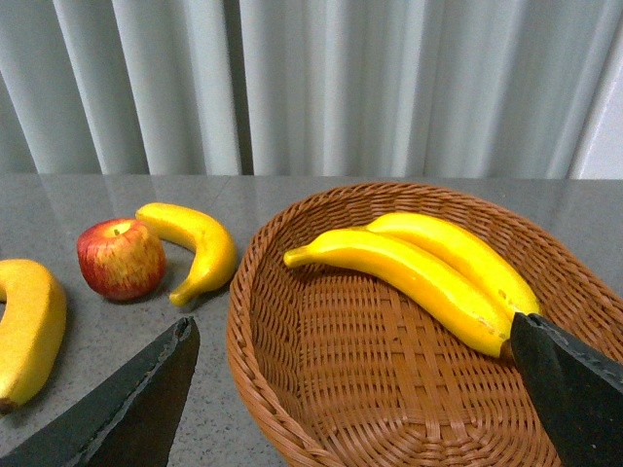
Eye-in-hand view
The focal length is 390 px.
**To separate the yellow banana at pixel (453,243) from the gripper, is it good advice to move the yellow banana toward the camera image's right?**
yes

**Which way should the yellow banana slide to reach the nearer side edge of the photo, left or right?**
right

